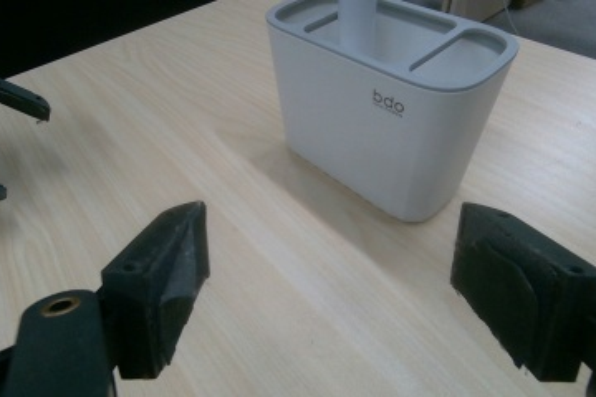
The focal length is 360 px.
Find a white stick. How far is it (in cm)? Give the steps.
Position in the image: (365, 27)
Edges: (340, 28), (374, 28)
Size in pixels = 374 − 340 = 34 px
True size ≈ 2.2 cm
Depth = focal length × true size / size in pixels = 360 × 2.2 / 34 = 23.3 cm
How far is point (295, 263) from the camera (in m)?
0.246
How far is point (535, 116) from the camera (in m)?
0.327
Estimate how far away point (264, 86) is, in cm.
38.2
